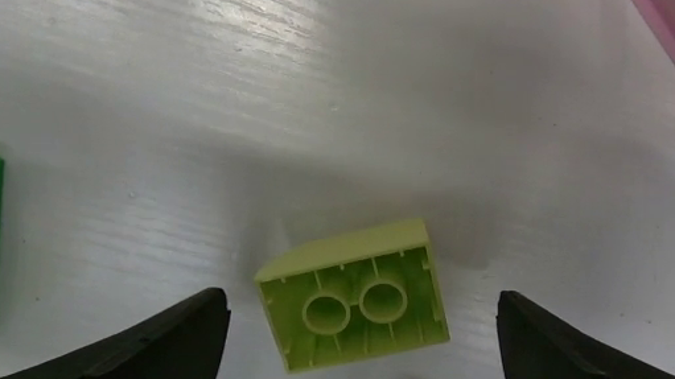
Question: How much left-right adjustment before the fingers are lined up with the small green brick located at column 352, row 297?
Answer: Roughly 0.2cm to the left for the small green brick located at column 352, row 297.

